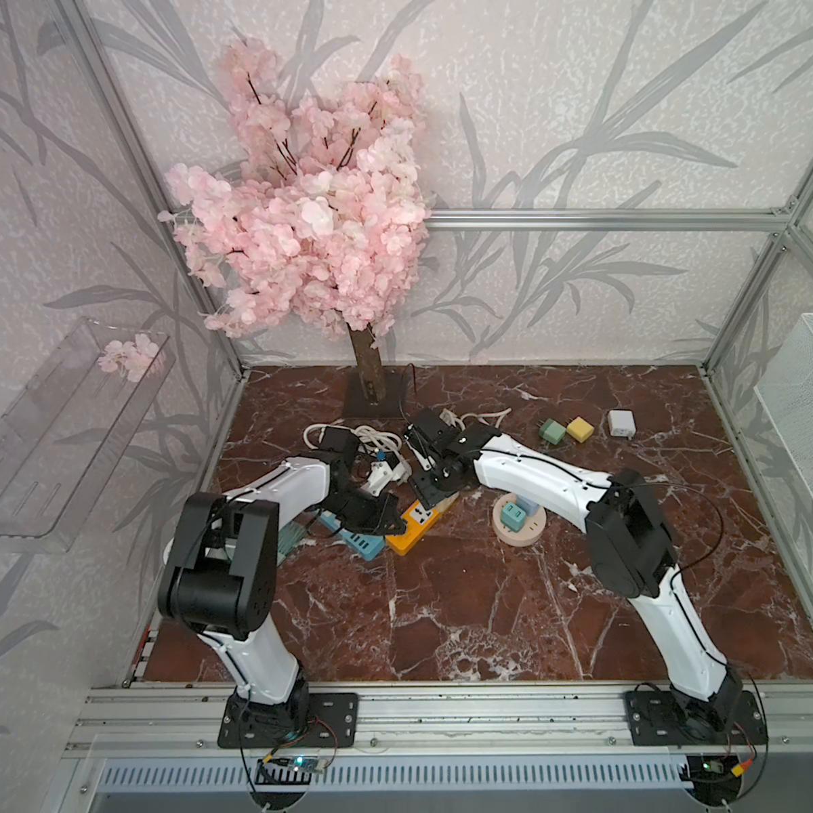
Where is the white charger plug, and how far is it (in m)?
(620, 424), 1.093 m
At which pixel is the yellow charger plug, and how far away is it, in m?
(578, 427), 1.093 m
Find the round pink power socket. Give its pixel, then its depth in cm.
(515, 526), 90.6 cm
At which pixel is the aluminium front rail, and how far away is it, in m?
(801, 716), 0.765 m
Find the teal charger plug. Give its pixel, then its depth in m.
(512, 516), 0.893 m
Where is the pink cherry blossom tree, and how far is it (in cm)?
(316, 215), 59.6 cm
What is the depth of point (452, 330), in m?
1.197
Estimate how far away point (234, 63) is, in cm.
76.2
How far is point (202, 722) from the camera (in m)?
0.771
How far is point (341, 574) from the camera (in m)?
0.897
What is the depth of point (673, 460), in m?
1.061
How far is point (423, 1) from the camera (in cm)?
73.2
